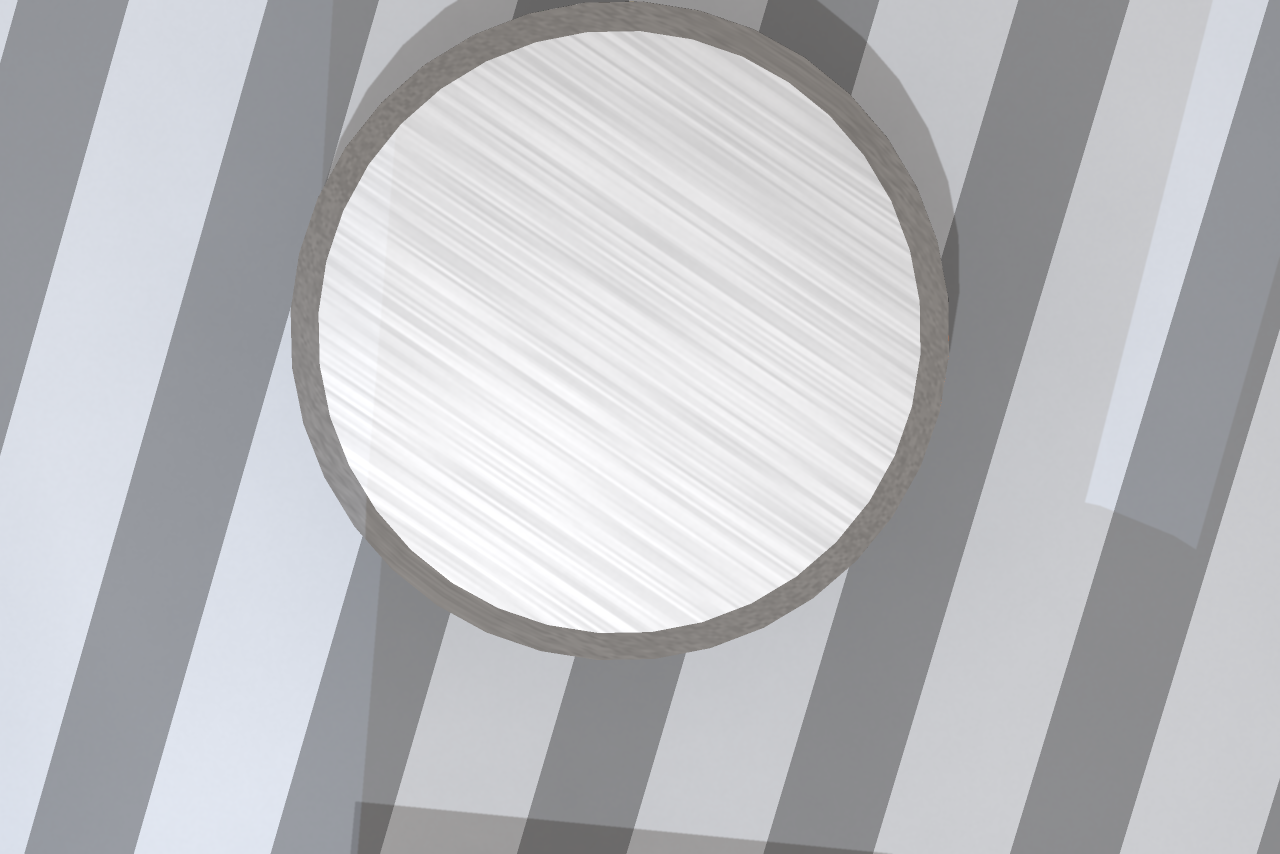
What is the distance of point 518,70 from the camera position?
414 mm

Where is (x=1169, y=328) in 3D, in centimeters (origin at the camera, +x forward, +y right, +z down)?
(45.1, 7.3, -1.4)

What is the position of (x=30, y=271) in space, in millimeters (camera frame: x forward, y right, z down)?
(451, -84, -22)

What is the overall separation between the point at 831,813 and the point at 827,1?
0.113m

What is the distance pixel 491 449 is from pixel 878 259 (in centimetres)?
5.5

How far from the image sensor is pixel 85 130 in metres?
0.450

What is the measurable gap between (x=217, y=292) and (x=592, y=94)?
68mm

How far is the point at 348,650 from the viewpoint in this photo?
1.489 feet

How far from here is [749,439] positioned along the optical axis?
417 millimetres

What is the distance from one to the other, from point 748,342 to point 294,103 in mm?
78

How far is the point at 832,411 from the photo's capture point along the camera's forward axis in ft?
1.367

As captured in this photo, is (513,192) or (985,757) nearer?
(513,192)

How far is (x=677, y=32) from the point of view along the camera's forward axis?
0.414m

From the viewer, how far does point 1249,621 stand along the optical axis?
0.453 metres

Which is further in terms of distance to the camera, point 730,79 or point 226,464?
point 226,464

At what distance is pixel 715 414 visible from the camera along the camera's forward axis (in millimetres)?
417

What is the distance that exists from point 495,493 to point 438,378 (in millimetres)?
16

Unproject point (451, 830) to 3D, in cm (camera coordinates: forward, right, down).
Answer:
(45.5, -2.6, 5.6)

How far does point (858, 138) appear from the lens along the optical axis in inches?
16.35

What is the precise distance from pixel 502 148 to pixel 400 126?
0.013 metres
